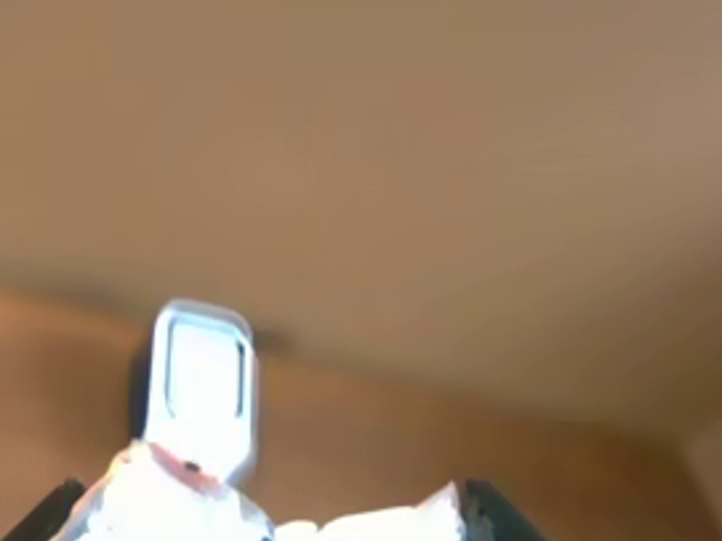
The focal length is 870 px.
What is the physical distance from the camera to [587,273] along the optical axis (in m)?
0.88

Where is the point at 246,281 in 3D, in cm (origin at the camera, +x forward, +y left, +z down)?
(79.0, 10.7, 0.9)

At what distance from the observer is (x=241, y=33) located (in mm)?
591

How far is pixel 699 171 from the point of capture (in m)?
0.80

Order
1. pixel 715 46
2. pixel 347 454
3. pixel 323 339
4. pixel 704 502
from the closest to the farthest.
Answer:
pixel 715 46
pixel 347 454
pixel 323 339
pixel 704 502

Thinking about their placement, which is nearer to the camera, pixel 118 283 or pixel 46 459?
pixel 46 459

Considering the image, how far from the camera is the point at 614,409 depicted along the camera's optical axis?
3.590 feet

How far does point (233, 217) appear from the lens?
2.383 ft

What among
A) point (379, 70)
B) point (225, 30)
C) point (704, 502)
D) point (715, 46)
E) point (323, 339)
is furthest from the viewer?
point (704, 502)

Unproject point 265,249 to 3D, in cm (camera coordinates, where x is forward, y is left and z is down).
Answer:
(76.3, 8.7, -2.0)

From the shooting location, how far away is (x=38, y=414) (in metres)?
0.66

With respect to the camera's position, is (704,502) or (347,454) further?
(704,502)

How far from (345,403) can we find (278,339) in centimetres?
9.1

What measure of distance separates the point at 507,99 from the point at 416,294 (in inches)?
9.32

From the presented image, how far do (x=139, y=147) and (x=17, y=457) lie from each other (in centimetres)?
24.9

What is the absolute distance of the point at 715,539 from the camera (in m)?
1.08

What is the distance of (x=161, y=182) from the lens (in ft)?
2.23

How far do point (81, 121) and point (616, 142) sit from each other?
0.44 meters

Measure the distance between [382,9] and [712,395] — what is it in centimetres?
73.9

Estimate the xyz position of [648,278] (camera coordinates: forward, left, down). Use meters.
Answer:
(0.901, -0.286, 0.006)

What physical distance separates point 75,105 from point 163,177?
3.84 inches

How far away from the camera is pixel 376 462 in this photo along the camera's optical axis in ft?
2.75

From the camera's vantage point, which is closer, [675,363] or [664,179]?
[664,179]
